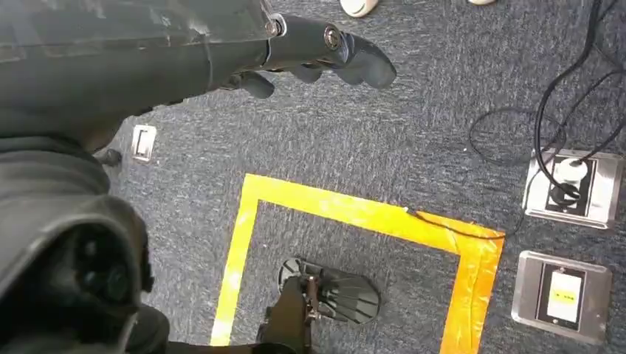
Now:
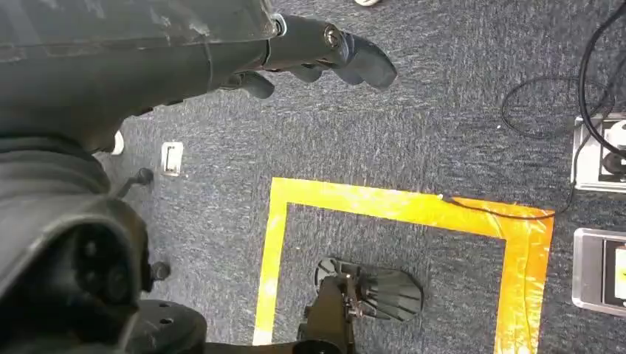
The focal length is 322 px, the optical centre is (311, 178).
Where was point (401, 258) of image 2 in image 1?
[363, 264]
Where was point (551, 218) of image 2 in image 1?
[501, 239]
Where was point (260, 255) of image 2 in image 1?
[227, 249]
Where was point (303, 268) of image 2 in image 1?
[268, 265]
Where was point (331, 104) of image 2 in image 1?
[310, 107]
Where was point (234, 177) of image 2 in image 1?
[207, 168]
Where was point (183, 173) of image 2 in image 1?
[154, 159]
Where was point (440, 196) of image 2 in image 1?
[405, 209]
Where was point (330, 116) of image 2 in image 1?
[308, 119]
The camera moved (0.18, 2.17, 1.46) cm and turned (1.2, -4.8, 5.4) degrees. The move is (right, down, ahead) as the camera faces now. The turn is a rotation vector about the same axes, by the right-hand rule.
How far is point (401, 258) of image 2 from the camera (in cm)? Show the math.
Match in image 1: (363, 264)
Lens distortion: small
Without the rotation = (363, 264) rotated by (-1.2, 4.8, -5.4) degrees = (400, 266)
Disparity in y = 266 − 258 = 8 px, too small to triangulate
Depth by eye ≈ 67.8 cm
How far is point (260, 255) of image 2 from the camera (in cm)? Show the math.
Match in image 1: (227, 249)
Lens distortion: small
Without the rotation = (227, 249) rotated by (-1.2, 4.8, -5.4) degrees = (262, 261)
Disparity in y = 261 − 255 = 6 px, too small to triangulate
Depth by eye ≈ 88.4 cm
